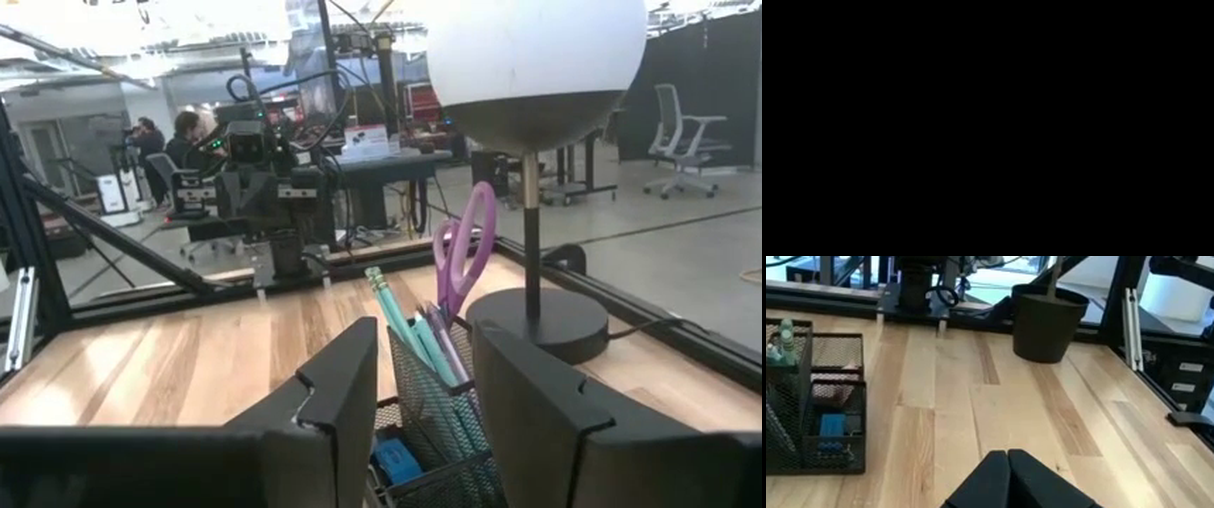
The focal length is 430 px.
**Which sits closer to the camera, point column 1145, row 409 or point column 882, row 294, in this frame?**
Point column 1145, row 409

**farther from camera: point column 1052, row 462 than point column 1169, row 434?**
No

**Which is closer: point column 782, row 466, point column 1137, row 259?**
Point column 782, row 466

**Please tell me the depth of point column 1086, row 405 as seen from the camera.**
556 millimetres

